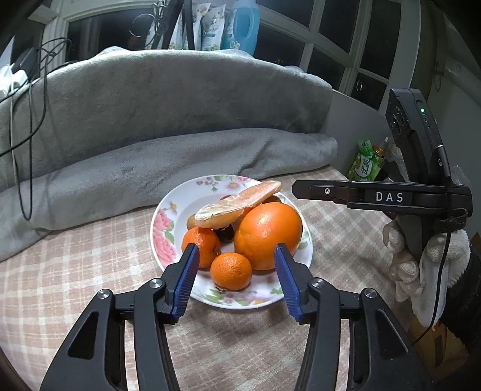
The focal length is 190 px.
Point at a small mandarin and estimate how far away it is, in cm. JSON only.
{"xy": [231, 271], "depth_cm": 14.0}
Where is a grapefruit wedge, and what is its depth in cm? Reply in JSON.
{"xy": [237, 203], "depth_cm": 18.3}
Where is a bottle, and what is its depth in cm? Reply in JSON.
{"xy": [378, 160], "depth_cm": 58.3}
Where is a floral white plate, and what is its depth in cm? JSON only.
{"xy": [168, 229], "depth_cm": 18.7}
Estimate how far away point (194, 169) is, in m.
0.254
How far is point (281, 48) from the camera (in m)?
0.918
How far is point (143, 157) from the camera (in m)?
0.208
